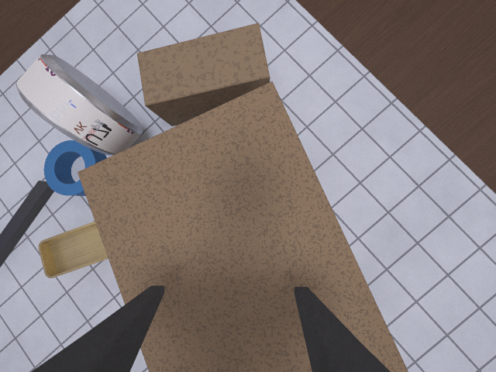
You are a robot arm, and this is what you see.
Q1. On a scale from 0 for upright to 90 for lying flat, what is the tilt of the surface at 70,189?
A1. 90°.

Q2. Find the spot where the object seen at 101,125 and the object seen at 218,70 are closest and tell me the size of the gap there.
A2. 19 millimetres.

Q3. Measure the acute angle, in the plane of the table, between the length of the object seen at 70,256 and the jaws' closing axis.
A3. 20°.

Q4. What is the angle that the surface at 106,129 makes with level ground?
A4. 65°.

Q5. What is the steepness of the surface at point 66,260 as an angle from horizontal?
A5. 0°.

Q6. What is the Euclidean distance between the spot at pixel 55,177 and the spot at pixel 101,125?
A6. 99 millimetres.

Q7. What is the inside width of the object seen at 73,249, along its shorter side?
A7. 34 millimetres.

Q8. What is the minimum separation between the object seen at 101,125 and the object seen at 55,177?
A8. 15 millimetres.

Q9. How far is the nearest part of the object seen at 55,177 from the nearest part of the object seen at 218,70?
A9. 76 millimetres.

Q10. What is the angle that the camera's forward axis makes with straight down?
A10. 6°.

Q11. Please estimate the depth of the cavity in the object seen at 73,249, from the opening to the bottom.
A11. 11 millimetres.

